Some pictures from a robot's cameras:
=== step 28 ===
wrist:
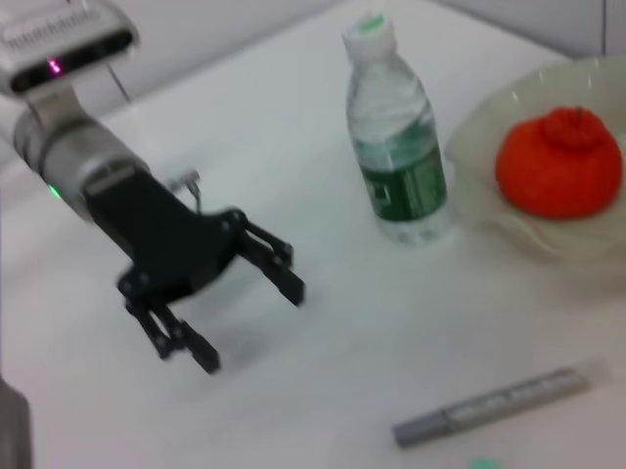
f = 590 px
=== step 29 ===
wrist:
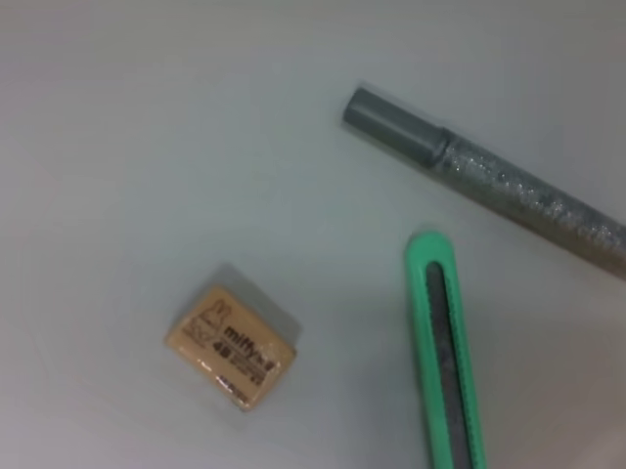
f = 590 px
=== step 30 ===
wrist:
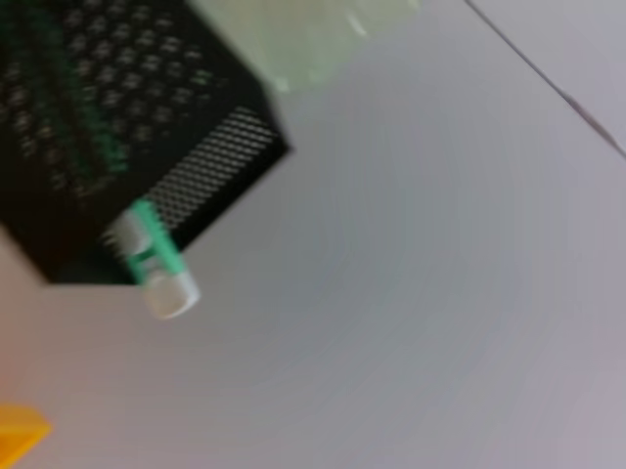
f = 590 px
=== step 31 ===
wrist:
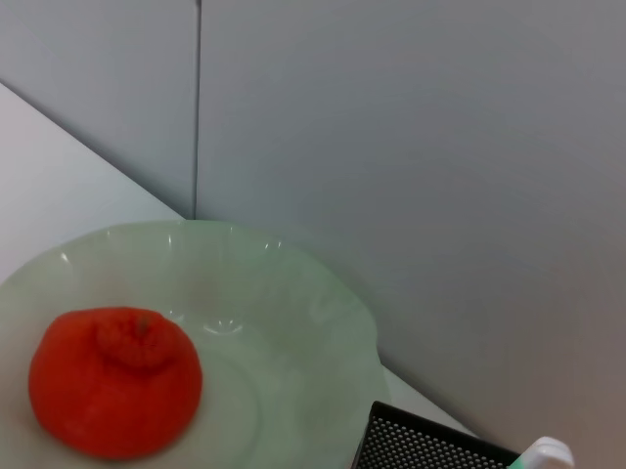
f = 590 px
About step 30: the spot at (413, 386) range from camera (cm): 31.3
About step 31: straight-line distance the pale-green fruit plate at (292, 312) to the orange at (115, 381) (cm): 11.6
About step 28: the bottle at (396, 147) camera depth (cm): 39.8
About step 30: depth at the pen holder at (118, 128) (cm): 15.0
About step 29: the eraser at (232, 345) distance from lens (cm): 16.6
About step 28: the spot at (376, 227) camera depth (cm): 49.2
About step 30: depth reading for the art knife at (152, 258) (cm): 20.2
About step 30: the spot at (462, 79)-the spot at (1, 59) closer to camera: spot at (1, 59)
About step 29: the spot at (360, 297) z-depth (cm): 18.6
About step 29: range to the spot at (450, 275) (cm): 18.5
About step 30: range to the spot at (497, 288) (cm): 34.1
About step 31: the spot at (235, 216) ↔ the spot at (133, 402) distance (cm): 18.0
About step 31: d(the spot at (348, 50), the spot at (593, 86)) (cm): 12.3
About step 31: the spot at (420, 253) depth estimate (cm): 34.0
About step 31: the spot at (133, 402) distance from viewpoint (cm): 29.0
